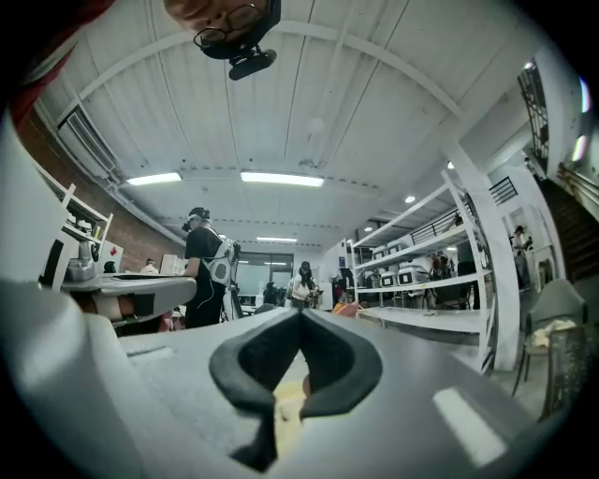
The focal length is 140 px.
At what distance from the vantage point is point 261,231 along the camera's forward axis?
4443 mm

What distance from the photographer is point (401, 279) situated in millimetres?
1634

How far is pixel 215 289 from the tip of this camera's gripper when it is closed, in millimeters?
1215

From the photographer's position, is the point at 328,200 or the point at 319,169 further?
the point at 328,200

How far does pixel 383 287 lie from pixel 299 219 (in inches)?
102.87

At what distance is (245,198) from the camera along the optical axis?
9.411 feet

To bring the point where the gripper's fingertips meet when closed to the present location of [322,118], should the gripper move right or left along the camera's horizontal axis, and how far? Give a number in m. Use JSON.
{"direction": "right", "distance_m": 0.258}

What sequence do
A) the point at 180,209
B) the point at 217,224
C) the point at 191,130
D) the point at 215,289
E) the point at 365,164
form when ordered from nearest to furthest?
the point at 215,289 < the point at 191,130 < the point at 365,164 < the point at 180,209 < the point at 217,224

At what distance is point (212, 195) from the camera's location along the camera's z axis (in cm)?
271.0

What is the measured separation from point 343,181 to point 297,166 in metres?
0.941

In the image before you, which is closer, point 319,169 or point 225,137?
point 225,137

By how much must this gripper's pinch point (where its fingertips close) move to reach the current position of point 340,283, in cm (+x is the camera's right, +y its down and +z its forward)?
(155.3, 178.8, 530.4)

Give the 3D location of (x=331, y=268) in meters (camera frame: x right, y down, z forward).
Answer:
(1.262, 1.332, 5.768)

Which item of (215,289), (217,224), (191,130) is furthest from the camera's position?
(217,224)

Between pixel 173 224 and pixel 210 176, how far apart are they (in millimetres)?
2903

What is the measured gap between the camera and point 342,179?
7.948 ft

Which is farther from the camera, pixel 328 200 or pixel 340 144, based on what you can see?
pixel 328 200

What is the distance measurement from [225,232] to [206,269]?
3869 mm

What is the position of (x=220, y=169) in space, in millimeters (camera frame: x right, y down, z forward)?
(-1388, -1155, 2070)

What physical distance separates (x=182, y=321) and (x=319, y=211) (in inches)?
128.64

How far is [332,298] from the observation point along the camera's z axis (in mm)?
5119

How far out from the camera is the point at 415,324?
1.101 meters

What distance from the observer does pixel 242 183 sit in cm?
244.8

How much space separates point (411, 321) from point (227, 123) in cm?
324.9

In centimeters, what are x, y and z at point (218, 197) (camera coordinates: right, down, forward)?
(-184.5, -87.8, 279.3)

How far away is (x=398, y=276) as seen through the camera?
1.714 meters

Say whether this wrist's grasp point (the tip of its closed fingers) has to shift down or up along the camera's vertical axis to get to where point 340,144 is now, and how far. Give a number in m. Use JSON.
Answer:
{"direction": "up", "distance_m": 1.377}
